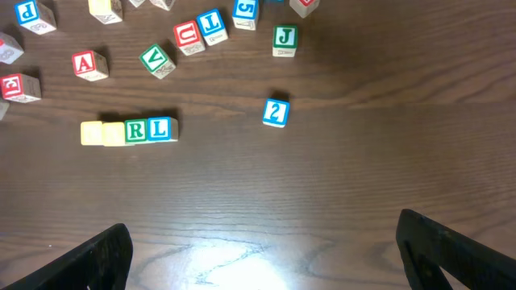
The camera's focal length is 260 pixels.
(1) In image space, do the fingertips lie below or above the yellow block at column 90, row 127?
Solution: Below.
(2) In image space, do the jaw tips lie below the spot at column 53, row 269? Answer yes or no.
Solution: No.
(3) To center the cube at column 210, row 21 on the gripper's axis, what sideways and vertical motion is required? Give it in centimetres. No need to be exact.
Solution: left: 6, up: 8
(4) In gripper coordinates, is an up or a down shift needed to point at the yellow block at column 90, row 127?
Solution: down
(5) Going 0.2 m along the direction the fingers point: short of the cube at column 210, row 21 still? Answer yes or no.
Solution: Yes.
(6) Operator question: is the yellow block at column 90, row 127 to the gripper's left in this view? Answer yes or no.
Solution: Yes.
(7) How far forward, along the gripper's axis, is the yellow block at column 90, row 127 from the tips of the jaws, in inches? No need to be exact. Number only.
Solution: 10
